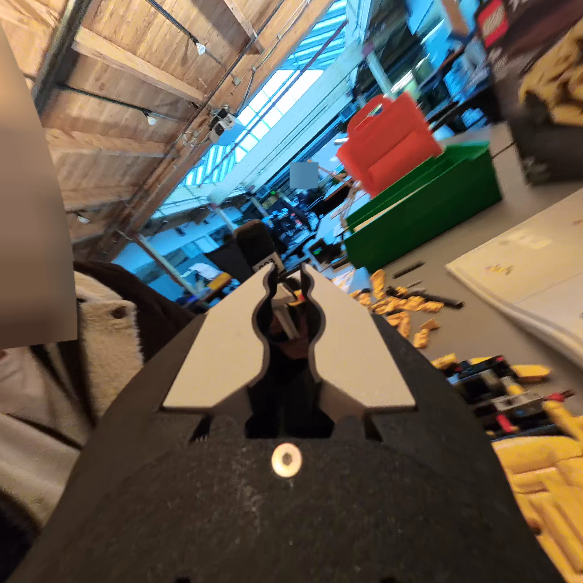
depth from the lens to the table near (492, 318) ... 10.4 inches.
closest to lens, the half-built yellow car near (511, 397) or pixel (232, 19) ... The half-built yellow car near (511, 397).
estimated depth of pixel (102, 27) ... 97.6 inches.
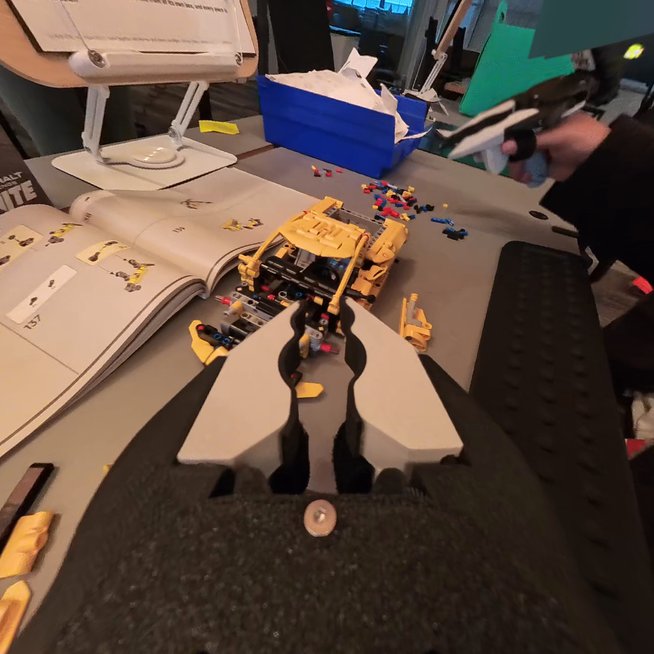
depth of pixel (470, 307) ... 12.2 inches.
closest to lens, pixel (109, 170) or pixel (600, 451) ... Pixel (600, 451).
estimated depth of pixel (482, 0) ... 184.8 inches.
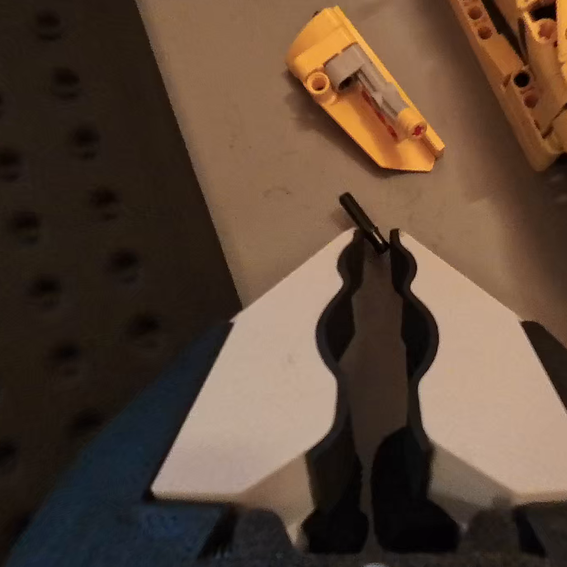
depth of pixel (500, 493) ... 2.3 inches.
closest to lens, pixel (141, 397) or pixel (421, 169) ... Pixel (141, 397).
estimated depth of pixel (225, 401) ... 3.2 inches.
